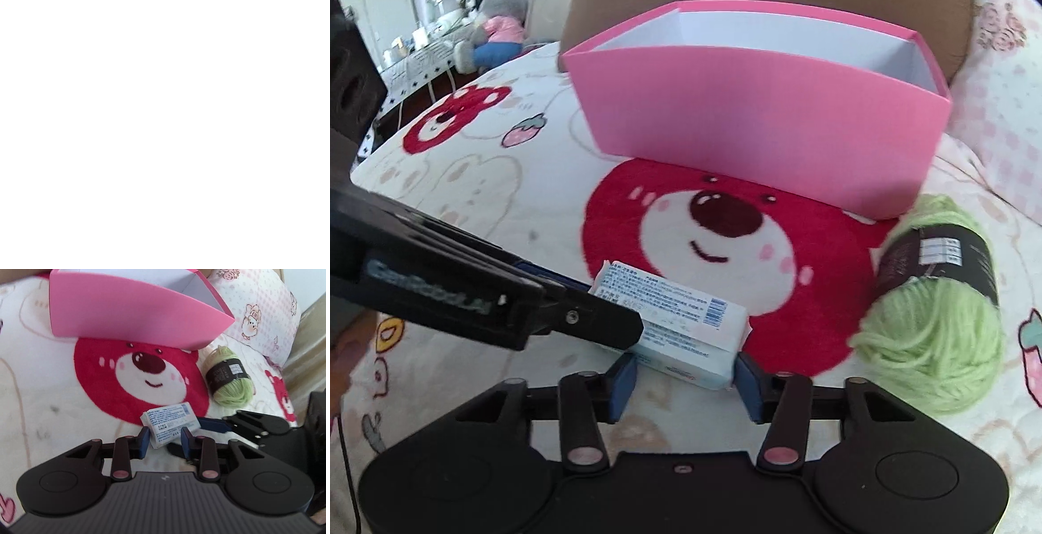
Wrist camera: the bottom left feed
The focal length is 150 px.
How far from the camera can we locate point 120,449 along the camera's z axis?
8.4cm

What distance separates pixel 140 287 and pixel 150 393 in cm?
13.8

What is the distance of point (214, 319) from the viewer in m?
0.212

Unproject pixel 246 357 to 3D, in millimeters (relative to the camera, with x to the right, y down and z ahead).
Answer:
(254, -116, 417)

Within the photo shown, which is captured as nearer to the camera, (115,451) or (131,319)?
(115,451)

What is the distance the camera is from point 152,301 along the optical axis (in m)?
0.165

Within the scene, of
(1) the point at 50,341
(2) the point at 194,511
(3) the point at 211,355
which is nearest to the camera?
(2) the point at 194,511

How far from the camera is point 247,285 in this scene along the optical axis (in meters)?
0.336

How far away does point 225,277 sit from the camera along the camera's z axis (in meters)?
0.324

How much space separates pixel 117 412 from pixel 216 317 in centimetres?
20.1

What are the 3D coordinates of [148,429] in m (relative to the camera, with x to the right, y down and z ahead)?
(-0.015, 0.033, 0.141)

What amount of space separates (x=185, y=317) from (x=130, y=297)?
0.289ft

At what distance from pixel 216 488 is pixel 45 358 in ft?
0.726

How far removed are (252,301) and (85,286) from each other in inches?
19.35

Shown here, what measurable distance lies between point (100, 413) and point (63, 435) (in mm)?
51

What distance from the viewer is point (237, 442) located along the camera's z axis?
9.1cm

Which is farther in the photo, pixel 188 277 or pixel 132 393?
pixel 188 277

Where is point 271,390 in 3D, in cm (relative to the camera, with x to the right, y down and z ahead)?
(35.9, -1.4, 42.0)

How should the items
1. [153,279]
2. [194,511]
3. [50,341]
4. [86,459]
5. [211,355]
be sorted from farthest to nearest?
[153,279], [211,355], [50,341], [86,459], [194,511]

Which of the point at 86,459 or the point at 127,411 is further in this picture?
the point at 127,411

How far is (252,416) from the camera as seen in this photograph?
0.186 metres

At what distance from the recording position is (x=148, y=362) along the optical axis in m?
0.226

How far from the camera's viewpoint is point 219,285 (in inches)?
13.20
